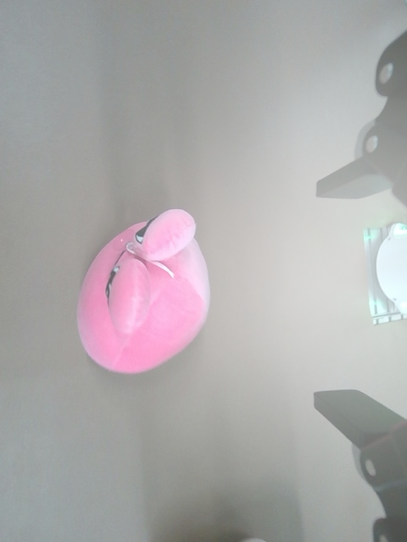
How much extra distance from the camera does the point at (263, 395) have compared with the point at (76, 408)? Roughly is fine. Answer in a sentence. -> Along the depth axis, the point at (263, 395) lies beyond the point at (76, 408) by 12 cm.
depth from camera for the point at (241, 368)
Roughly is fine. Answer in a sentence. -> From the viewpoint of this photo, the point at (241, 368) is 52 cm away.
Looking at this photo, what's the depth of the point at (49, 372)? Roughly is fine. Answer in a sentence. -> Seen from the camera, the point at (49, 372) lies at a depth of 41 cm.
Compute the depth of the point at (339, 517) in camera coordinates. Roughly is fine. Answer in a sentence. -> The depth of the point at (339, 517) is 59 cm.
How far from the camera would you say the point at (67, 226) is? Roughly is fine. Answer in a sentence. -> Seen from the camera, the point at (67, 226) lies at a depth of 43 cm.
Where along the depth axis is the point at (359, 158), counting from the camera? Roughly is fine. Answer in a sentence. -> In this image, the depth of the point at (359, 158) is roughly 12 cm.
